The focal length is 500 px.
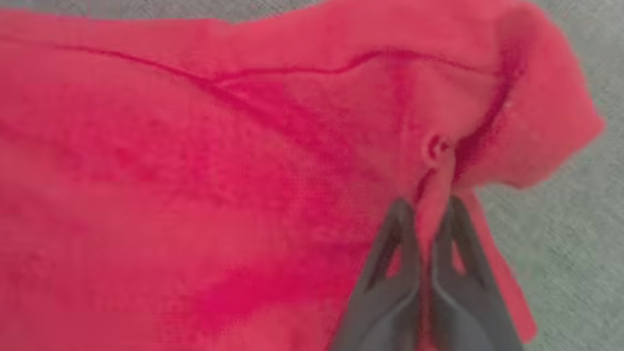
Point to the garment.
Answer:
(475, 94)

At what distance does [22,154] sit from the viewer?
19.5 cm

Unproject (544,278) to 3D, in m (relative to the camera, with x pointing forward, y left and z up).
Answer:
(0.182, -0.086, -0.039)

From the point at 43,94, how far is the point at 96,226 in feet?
0.17

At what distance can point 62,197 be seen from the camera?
190 millimetres

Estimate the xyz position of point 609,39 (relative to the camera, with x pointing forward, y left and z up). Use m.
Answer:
(0.183, -0.120, 0.055)

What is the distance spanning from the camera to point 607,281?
17.9 cm

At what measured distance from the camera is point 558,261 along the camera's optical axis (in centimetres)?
18.1

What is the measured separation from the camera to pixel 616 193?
180 millimetres

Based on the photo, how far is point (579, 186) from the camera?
18.1 centimetres

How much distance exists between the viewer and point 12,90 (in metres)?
0.20

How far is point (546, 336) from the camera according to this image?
18.1 cm
